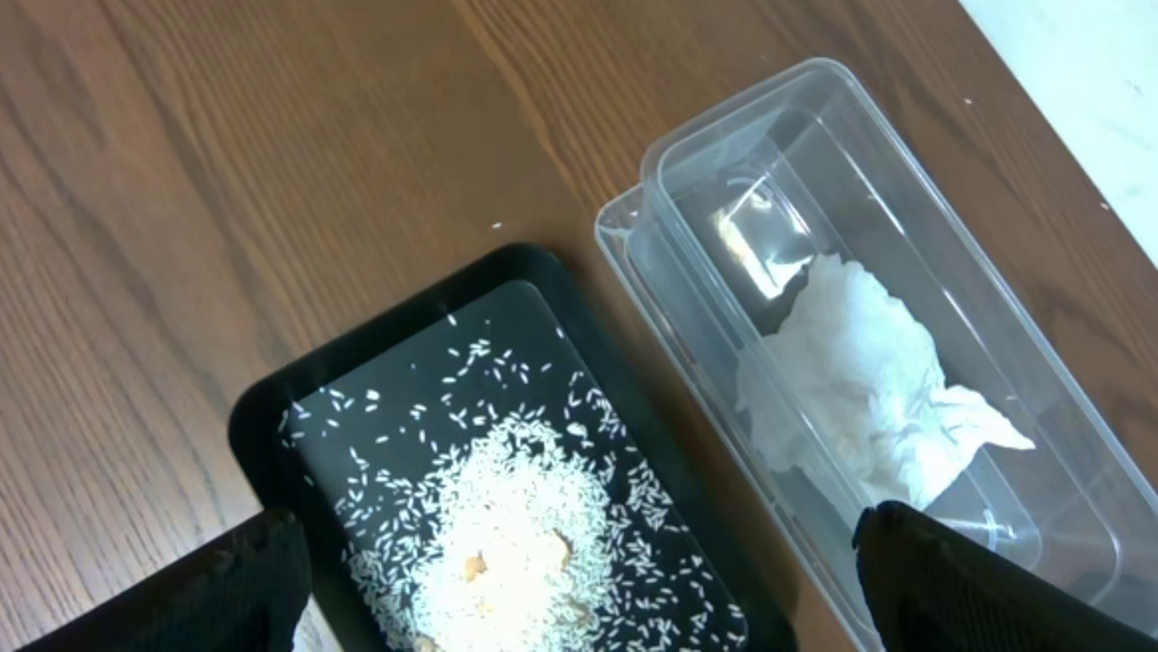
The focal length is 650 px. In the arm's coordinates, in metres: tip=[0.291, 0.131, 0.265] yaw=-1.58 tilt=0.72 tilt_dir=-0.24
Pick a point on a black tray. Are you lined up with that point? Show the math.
Black tray: pixel (515, 291)
Where the gripper would land if it went straight down: (480, 486)
Offset right in the image: about 0.016 m
Offset up in the image: about 0.111 m
Image right, in the arm's axes = (cos(yaw), sin(yaw)) = (cos(-1.58), sin(-1.58)) = (-0.009, -1.000)
Image up, in the arm's axes = (-sin(yaw), cos(yaw)) = (1.000, -0.009)
Move = offset right * image right + offset up * image up = 0.016 * (-0.009, -1.000) + 0.111 * (1.000, -0.009) = (0.111, -0.017) m
Target = tip + move = (0.291, 0.131) + (0.111, -0.017) = (0.402, 0.114) m
Length of the move = sqrt(0.111^2 + (-0.017)^2) = 0.112 m
Lined up (within 0.02 m)? 0.112 >= 0.02, so no
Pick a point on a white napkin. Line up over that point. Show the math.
White napkin: pixel (902, 426)
Where the gripper would land if it went straight down: (480, 486)
Offset right in the image: about 0.235 m
Offset up in the image: about 0.034 m
Image right, in the arm's axes = (cos(yaw), sin(yaw)) = (cos(-1.58), sin(-1.58)) = (-0.009, -1.000)
Image up, in the arm's axes = (-sin(yaw), cos(yaw)) = (1.000, -0.009)
Move = offset right * image right + offset up * image up = 0.235 * (-0.009, -1.000) + 0.034 * (1.000, -0.009) = (0.032, -0.235) m
Target = tip + move = (0.291, 0.131) + (0.032, -0.235) = (0.323, -0.104) m
Length of the move = sqrt(0.032^2 + (-0.235)^2) = 0.237 m
Lined up already (within 0.02 m)? 0.237 >= 0.02, so no
